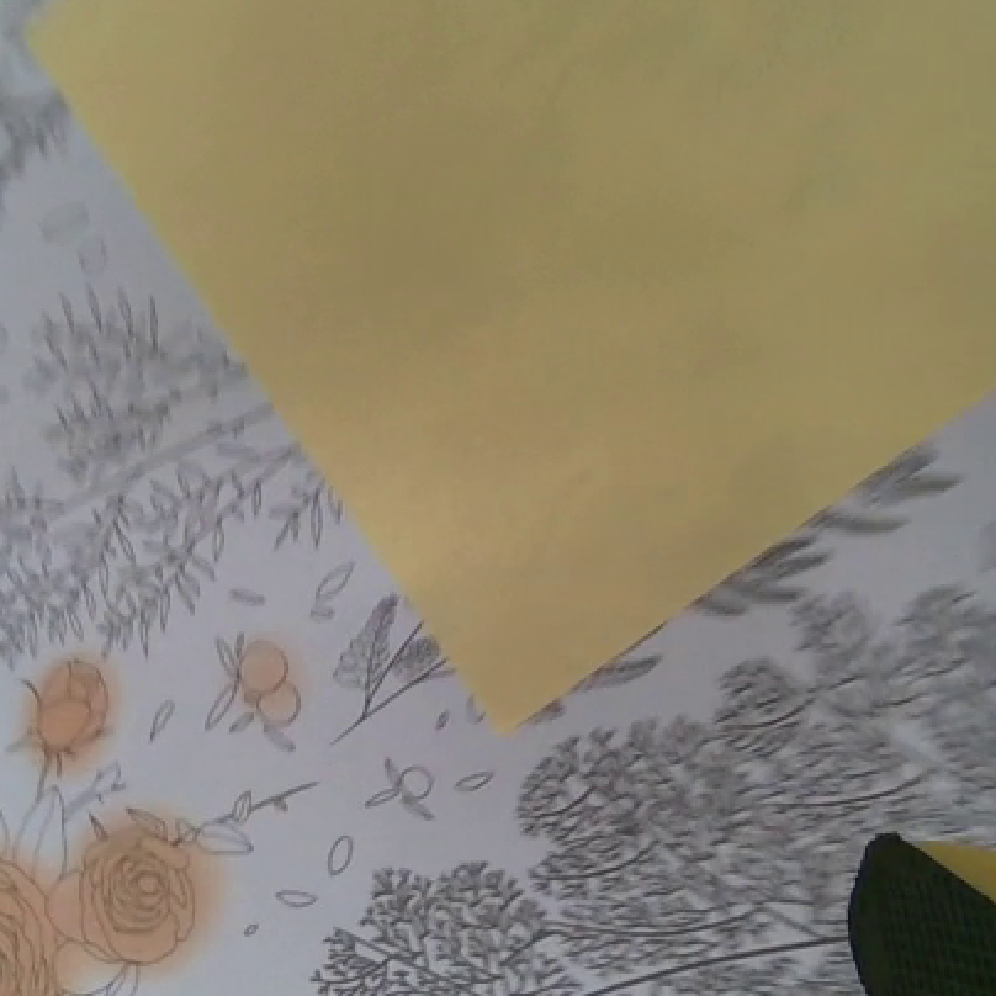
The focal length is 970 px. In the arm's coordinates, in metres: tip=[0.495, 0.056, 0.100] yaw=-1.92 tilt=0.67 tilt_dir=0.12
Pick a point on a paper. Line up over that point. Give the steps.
Paper: pixel (600, 240)
Going straight down, the gripper lands at: (540, 792)
Offset right in the picture: about 0.016 m
Offset up in the picture: about 0.096 m
Picture right, in the arm's axes = (cos(yaw), sin(yaw)) = (cos(-1.92), sin(-1.92)) = (-0.342, -0.940)
Picture up, in the arm's axes = (-sin(yaw), cos(yaw)) = (0.940, -0.342)
Move = offset right * picture right + offset up * picture up = 0.016 * (-0.342, -0.940) + 0.096 * (0.940, -0.342) = (0.085, -0.048) m
New position = tip + move = (0.495, 0.056) + (0.085, -0.048) = (0.580, 0.008) m
Distance to move = sqrt(0.085^2 + (-0.048)^2) = 0.098 m
Lined up before moving (within 0.02 m)? 0.098 >= 0.02, so no
